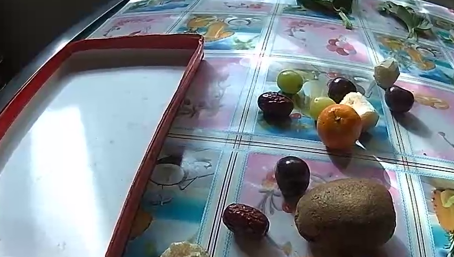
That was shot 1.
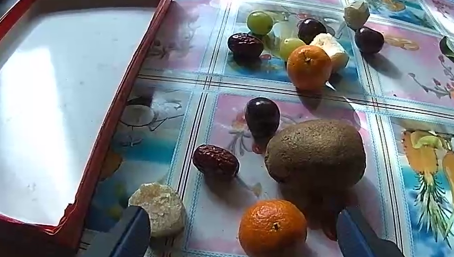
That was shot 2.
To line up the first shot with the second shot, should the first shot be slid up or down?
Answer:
Up.
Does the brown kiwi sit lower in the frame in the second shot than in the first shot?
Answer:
No.
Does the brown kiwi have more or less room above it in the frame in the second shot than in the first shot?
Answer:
Less.
